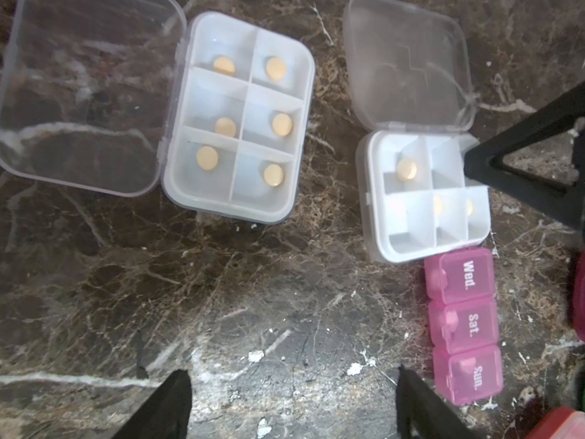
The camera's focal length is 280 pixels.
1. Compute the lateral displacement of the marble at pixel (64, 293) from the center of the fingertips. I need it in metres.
0.113 metres left
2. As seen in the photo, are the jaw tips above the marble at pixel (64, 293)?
no
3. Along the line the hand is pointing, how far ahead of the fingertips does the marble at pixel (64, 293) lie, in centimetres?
4.8 centimetres
